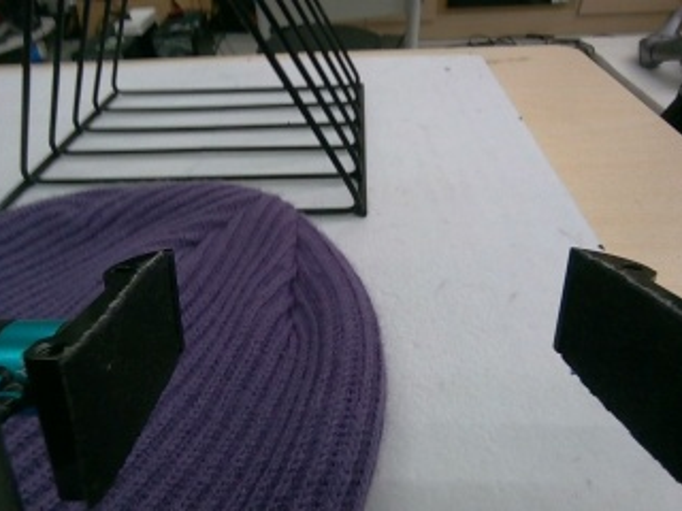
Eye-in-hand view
**Is pixel 442,352 nearer the camera than pixel 1,35, or is it the reverse? Tell me briefly.**
Comparing pixel 442,352 and pixel 1,35, the smaller distance from the camera belongs to pixel 442,352.

**Answer this for the image: pixel 448,284 closer to the camera than pixel 510,69?**
Yes.

**Estimate the real-world distance between pixel 595,47 and pixel 476,254. A rough figure will do. Tell me briefly.**
Measured in 3D, the distance from pixel 595,47 to pixel 476,254 is 2516 mm.

**How far is pixel 376,452 from where the picture was taken? A rough figure will do. Tell me briefly.**
The depth of pixel 376,452 is 116 mm.

**How much greater is the camera distance to pixel 595,47 than to pixel 476,254? A rough figure will do. Tell me briefly.**
The range offset of pixel 595,47 beyond pixel 476,254 is 2019 mm.

**What's the 3D distance pixel 510,69 to pixel 1,35? A rough figure will do. Tell me briefly.**
A string stretched from pixel 510,69 to pixel 1,35 would measure 2856 mm.

